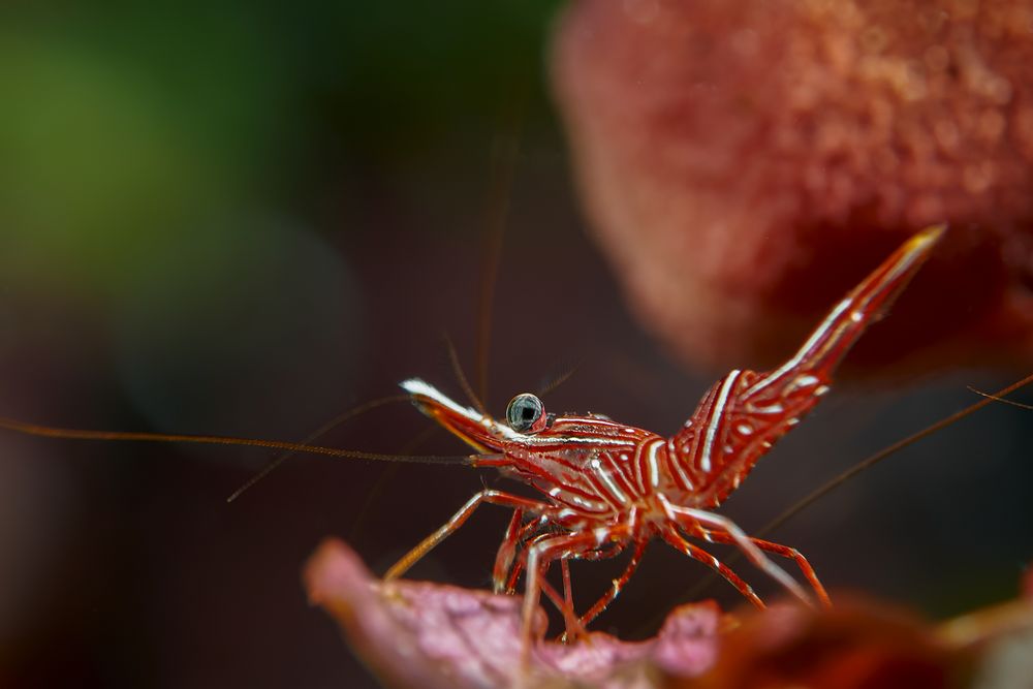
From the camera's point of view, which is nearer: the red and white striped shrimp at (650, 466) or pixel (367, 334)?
red and white striped shrimp at (650, 466)
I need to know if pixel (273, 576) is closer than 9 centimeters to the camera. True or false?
True.
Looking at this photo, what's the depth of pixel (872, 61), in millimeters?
53
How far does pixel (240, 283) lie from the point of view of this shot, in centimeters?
7.9
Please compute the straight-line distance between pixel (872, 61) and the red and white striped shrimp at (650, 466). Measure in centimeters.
2.5
